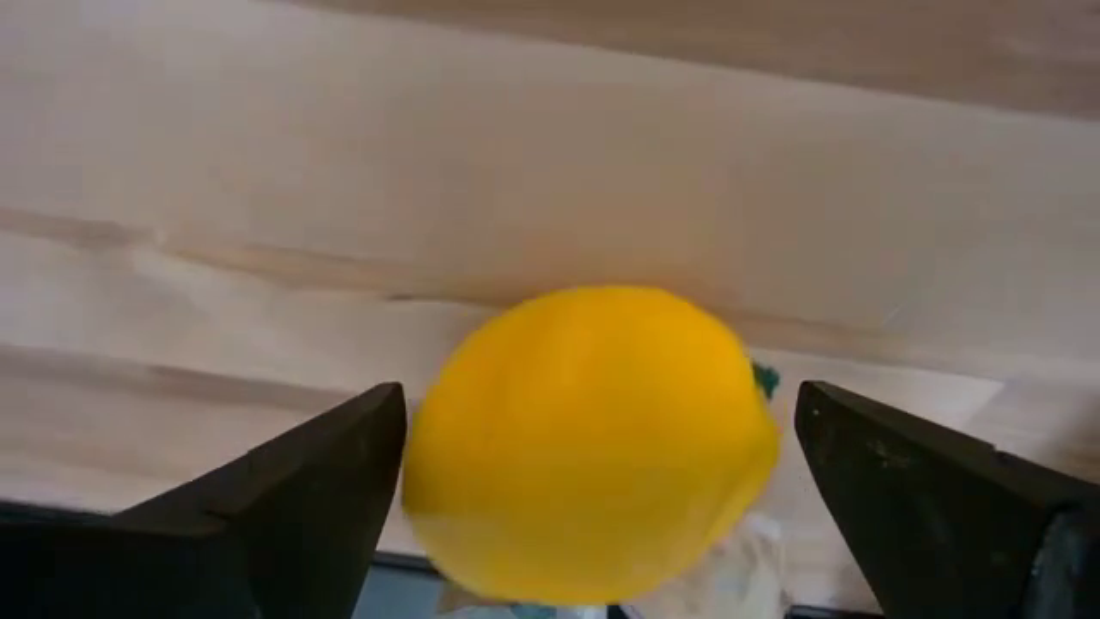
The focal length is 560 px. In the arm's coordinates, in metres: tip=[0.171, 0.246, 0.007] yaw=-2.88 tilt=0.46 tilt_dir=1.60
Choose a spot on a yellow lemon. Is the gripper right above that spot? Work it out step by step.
Yellow lemon: pixel (592, 442)
Where the gripper would land: (615, 404)
Error right in the picture ≈ -0.004 m
Error up in the picture ≈ 0.018 m (as if seen from straight overhead; perspective puts the point's pixel below the landing spot)
Picture right, in the arm's axes = (cos(yaw), sin(yaw)) = (cos(-2.88), sin(-2.88)) = (-0.966, -0.259)
Picture up, in the arm's axes = (-sin(yaw), cos(yaw)) = (0.259, -0.966)
Move = error right × picture right + error up × picture up = -0.004 × (-0.966, -0.259) + 0.018 × (0.259, -0.966) = (0.009, -0.016) m
Target = tip + move = (0.171, 0.246) + (0.009, -0.016) = (0.180, 0.230) m
Length of the move = √(0.009² + (-0.016)²) = 0.018 m
Lined up (within 0.02 m)? 0.018 < 0.02, so yes
